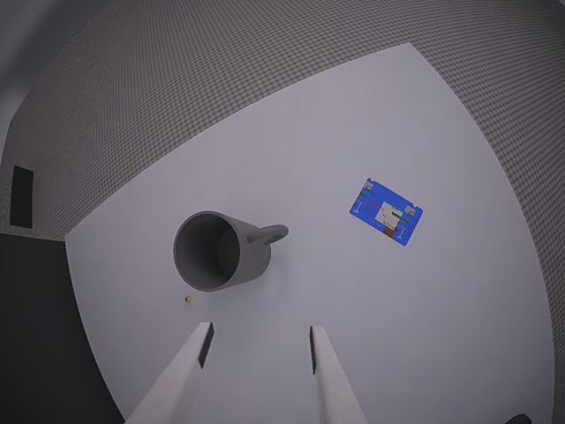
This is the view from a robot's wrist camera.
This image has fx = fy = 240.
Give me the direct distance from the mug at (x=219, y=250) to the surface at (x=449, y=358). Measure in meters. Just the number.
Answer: 0.359
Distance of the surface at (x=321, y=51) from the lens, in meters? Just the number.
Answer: 1.096
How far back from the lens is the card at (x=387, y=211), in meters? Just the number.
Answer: 0.291
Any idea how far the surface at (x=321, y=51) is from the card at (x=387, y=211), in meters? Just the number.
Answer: 1.173
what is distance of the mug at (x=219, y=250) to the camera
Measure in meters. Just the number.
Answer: 0.326
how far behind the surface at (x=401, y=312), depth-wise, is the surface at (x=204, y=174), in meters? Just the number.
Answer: 0.089
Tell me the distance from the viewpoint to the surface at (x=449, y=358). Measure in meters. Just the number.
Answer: 0.238
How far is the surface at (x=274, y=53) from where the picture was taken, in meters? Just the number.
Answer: 1.154
